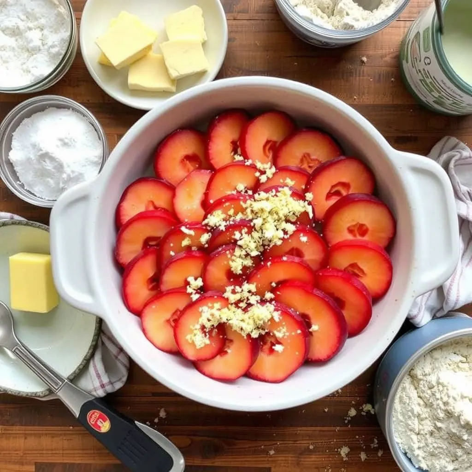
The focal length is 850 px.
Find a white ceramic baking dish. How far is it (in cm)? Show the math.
Location: (314, 108)
Endpoints: (53, 250), (455, 224)
Size in pixels = √((455 - 53)² + (250 - 224)²) = 403 px
True size ≈ 29.6 cm
Depth = focal length × true size / size in pixels = 850 × 29.6 / 403 = 62.4 cm
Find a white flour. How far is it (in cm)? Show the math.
Location: (55, 151)
Endpoints: (14, 169), (97, 134)
Size in pixels = √((97 - 14)² + (169 - 134)²) = 90 px
True size ≈ 7.5 cm
Depth = focal length × true size / size in pixels = 850 × 7.5 / 90 = 70.8 cm
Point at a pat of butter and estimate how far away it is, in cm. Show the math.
Location: (126, 42)
Endpoints: (101, 51), (155, 32)
Size in pixels = √((155 - 101)² + (51 - 32)²) = 57 px
True size ≈ 4.6 cm
Depth = focal length × true size / size in pixels = 850 × 4.6 / 57 = 68.6 cm
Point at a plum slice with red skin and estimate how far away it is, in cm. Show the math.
Location: (281, 346)
Endpoints: (267, 381), (294, 312)
Size in pixels = √((294 - 267)² + (381 - 312)²) = 74 px
True size ≈ 5.5 cm
Depth = focal length × true size / size in pixels = 850 × 5.5 / 74 = 63.2 cm
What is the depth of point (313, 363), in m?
0.647
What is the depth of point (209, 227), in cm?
63.4
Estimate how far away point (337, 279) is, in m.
0.629
